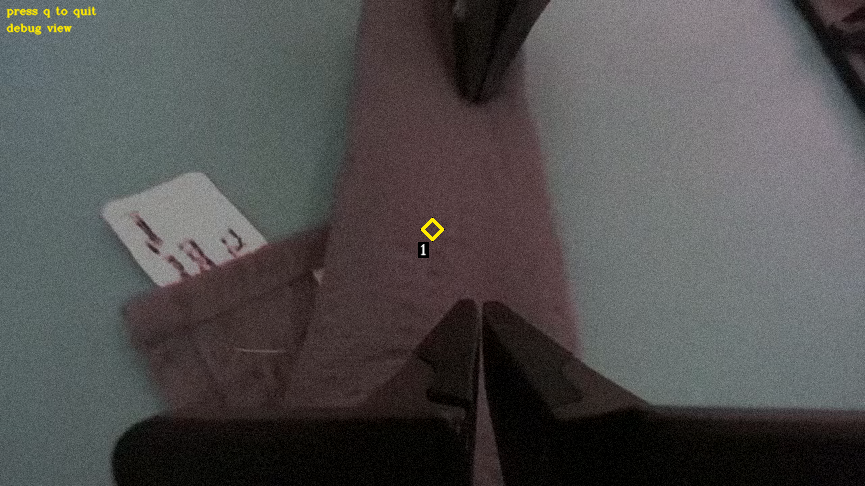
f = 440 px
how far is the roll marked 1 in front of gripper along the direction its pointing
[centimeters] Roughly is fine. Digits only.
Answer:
6
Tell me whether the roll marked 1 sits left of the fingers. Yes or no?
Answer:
yes
